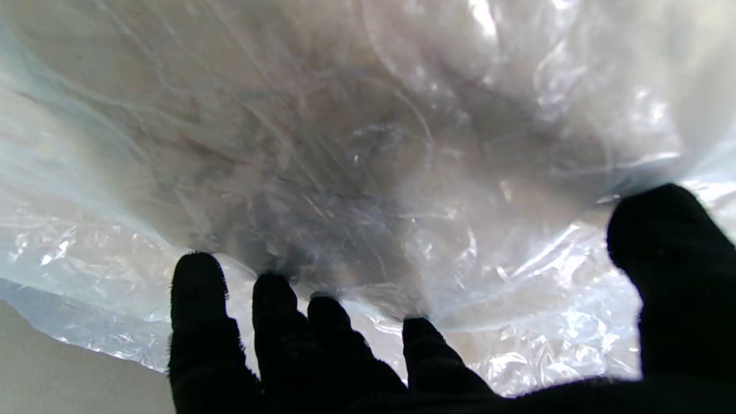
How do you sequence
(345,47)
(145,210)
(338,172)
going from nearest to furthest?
(345,47) → (338,172) → (145,210)

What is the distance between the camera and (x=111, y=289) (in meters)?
0.147

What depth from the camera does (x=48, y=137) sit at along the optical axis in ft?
0.317

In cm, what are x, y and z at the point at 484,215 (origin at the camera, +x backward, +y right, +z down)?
(-9.3, 3.5, 0.3)

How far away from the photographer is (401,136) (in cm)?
8.0

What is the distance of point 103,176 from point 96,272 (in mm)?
64

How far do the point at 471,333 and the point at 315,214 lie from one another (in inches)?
3.90

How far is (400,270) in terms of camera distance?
115mm

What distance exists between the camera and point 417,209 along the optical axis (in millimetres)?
95

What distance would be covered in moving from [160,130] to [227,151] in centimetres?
2.0

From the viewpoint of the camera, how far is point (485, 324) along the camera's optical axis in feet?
0.465

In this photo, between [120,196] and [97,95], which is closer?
[97,95]

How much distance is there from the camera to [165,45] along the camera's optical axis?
0.070 meters

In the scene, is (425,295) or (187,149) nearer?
(187,149)

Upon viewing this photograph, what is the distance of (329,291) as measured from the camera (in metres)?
0.125

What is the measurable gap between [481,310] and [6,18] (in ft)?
0.560

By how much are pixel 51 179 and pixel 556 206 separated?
0.166 meters

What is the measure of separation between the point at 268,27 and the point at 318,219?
5.6 cm

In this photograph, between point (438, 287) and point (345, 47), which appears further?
point (438, 287)

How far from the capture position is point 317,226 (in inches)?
4.12

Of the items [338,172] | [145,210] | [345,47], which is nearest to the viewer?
[345,47]

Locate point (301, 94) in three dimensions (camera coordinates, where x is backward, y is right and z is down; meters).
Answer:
(-0.074, -0.016, -0.027)

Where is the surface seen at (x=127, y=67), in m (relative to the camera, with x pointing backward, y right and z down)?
(-0.076, -0.059, -0.034)
